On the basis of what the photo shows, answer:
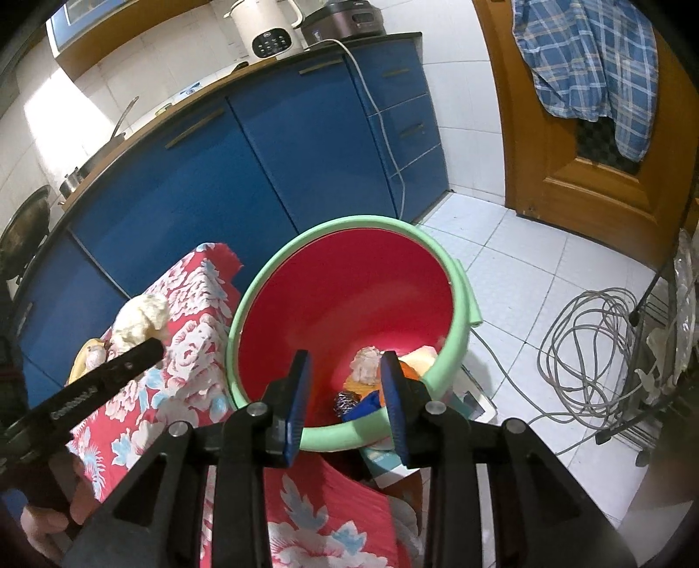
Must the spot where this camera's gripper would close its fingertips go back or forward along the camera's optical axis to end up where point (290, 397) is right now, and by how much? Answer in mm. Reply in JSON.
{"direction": "back", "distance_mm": 46}

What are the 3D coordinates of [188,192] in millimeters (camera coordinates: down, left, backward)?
(-219, 360, -503)

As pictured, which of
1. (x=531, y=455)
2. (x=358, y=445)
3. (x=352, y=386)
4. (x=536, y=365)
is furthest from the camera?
(x=536, y=365)

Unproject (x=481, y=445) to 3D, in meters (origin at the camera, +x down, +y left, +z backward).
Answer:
(0.047, -0.040, -0.063)

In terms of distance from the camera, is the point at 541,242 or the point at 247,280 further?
the point at 541,242

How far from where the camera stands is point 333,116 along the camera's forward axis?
652 mm

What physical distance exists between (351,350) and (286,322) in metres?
0.14

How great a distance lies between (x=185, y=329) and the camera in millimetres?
275

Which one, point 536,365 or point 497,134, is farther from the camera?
point 497,134

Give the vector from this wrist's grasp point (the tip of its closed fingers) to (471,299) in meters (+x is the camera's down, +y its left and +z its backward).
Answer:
(-0.029, -0.101, -0.076)

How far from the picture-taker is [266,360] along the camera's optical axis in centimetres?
31.0

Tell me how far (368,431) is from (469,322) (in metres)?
0.11

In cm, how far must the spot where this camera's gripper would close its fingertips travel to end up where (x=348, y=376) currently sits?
32.1

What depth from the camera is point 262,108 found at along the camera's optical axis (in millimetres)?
521

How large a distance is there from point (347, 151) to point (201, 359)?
712 millimetres

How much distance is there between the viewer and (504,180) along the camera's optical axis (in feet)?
3.04

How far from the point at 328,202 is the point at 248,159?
28.1 cm

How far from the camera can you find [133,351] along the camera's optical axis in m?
0.14

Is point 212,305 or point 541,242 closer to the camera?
point 212,305

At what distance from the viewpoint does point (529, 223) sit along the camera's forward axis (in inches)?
35.35

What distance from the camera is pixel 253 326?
301 millimetres

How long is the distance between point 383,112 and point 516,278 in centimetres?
71.1

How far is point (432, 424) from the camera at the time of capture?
0.227 ft

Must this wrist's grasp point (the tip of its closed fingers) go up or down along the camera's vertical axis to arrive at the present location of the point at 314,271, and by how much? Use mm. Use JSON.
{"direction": "up", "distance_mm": 60}

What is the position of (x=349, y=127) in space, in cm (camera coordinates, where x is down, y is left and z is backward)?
(-48.4, -0.7, -70.1)

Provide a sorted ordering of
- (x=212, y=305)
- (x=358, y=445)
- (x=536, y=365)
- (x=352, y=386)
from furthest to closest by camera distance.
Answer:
(x=536, y=365)
(x=352, y=386)
(x=212, y=305)
(x=358, y=445)

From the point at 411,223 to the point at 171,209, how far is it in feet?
2.95
